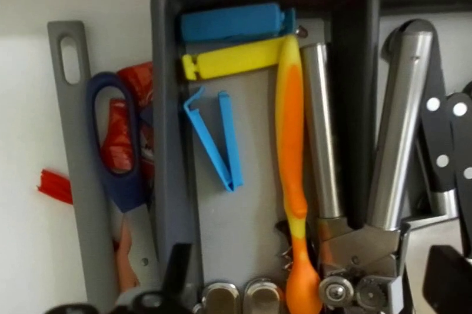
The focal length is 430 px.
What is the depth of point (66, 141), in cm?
25.2
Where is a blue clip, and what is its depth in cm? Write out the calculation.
Position in the image: (253, 22)
Edge pixels: (181, 31), (295, 17)
Apparent size = √((295 − 181)² + (31 − 17)²) = 115 px
Actual size ≈ 6.2 cm
Distance = focal length × actual size / apparent size = 430 × 6.2 / 115 = 23.2 cm
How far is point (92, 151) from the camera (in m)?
0.250
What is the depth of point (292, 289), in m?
0.259
